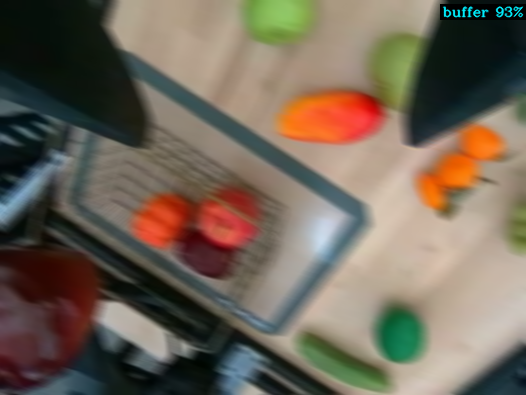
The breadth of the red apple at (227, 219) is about 8 cm.
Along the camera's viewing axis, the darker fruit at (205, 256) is 49 cm out.
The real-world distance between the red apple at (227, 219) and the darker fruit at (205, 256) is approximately 8 cm.
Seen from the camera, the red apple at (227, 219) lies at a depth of 45 cm.
